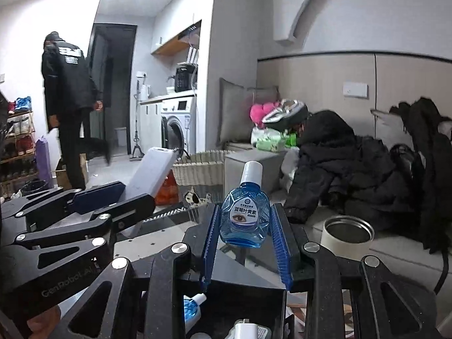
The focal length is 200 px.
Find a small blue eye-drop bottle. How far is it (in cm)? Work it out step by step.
Pixel: (244, 221)
Edge pixels: (223, 202), (269, 205)
Apparent size = sqrt((269 - 223)**2 + (205 - 202)**2) = 46 px
True size ~ 2.7 cm
Distance from the camera = focal length * true size / apparent size = 200 * 2.7 / 46 = 11.7 cm
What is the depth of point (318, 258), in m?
0.071
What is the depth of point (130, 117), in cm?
267.6
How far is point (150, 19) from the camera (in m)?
2.461
